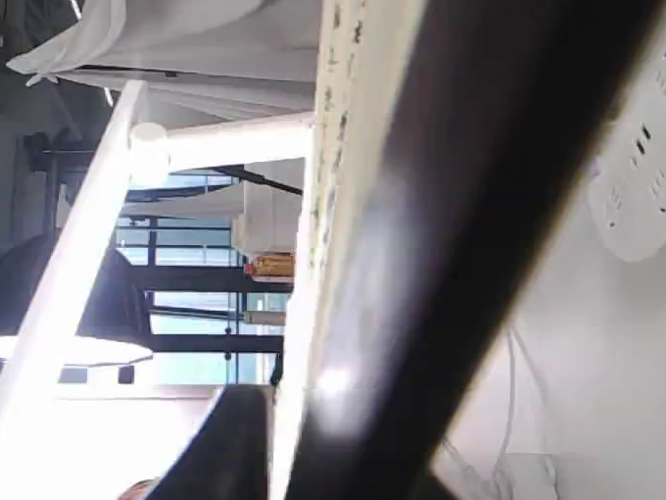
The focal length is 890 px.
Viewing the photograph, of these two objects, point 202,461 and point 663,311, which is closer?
point 202,461

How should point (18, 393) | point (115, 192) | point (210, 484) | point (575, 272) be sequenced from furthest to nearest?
point (575, 272), point (115, 192), point (18, 393), point (210, 484)

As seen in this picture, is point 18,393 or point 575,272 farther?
point 575,272

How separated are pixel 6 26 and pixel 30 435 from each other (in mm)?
5325

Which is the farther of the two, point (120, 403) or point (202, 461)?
point (120, 403)

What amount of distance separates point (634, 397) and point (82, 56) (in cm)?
199.2

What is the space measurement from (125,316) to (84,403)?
21.94 inches

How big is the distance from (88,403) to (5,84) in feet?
7.302

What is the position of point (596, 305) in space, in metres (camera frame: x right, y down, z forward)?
(0.185, 0.039, 0.635)

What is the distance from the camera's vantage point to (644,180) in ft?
1.623

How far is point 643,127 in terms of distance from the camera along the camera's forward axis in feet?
1.621

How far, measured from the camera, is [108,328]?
3.370 metres

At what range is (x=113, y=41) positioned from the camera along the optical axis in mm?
2230

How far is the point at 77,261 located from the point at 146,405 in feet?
11.356

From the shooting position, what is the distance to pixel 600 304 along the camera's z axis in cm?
62.7

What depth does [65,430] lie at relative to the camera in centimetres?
365.3

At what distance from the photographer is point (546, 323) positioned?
73.7 cm

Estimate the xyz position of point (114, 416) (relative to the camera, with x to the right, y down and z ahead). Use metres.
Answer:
(-0.917, 0.695, 3.696)

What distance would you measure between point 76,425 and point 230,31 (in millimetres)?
2099

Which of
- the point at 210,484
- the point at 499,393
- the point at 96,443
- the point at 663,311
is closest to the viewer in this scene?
the point at 210,484

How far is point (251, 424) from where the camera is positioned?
103 millimetres

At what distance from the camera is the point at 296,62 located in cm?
237.1

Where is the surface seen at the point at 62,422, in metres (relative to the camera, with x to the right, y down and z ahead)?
(-1.131, 0.717, 3.678)
